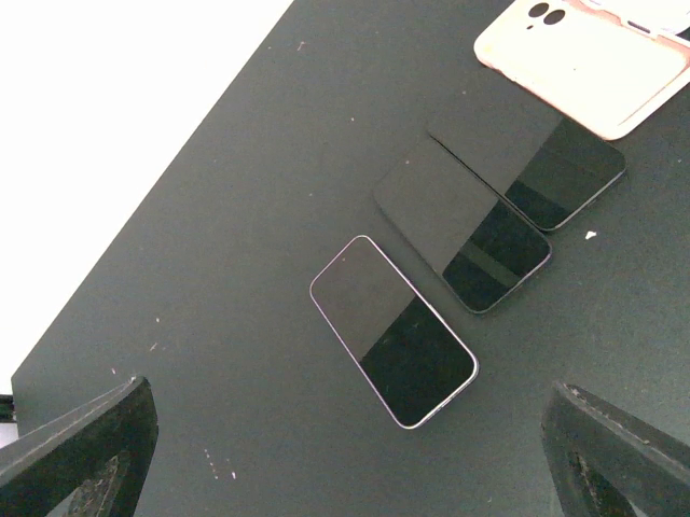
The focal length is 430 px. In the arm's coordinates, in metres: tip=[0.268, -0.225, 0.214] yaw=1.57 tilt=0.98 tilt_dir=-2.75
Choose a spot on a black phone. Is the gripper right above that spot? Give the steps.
Black phone: pixel (413, 360)
Going straight down, the gripper lands at: (515, 436)
Error right in the image ~ -0.061 m
Error up in the image ~ 0.051 m
Image right, in the arm's axes = (cos(yaw), sin(yaw)) = (cos(1.57), sin(1.57)) = (0.001, 1.000)
Image up, in the arm's axes = (-sin(yaw), cos(yaw)) = (-1.000, 0.001)
Move = error right * image right + error up * image up = -0.061 * (0.001, 1.000) + 0.051 * (-1.000, 0.001) = (-0.051, -0.061) m
Goal = tip + move = (0.268, -0.225) + (-0.051, -0.061) = (0.217, -0.286) m
Distance to move = sqrt((-0.051)**2 + (-0.061)**2) = 0.080 m
Lined up (within 0.02 m)? 0.080 >= 0.02, so no
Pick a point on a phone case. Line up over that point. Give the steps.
Phone case: pixel (605, 72)
Going straight down, the gripper lands at: (515, 436)
Error right in the image ~ 0.101 m
Error up in the image ~ 0.236 m
Image right, in the arm's axes = (cos(yaw), sin(yaw)) = (cos(1.57), sin(1.57)) = (0.001, 1.000)
Image up, in the arm's axes = (-sin(yaw), cos(yaw)) = (-1.000, 0.001)
Move = error right * image right + error up * image up = 0.101 * (0.001, 1.000) + 0.236 * (-1.000, 0.001) = (-0.236, 0.101) m
Goal = tip + move = (0.268, -0.225) + (-0.236, 0.101) = (0.032, -0.124) m
Distance to move = sqrt((-0.236)**2 + 0.101**2) = 0.257 m
Already lined up (within 0.02 m)? 0.257 >= 0.02, so no
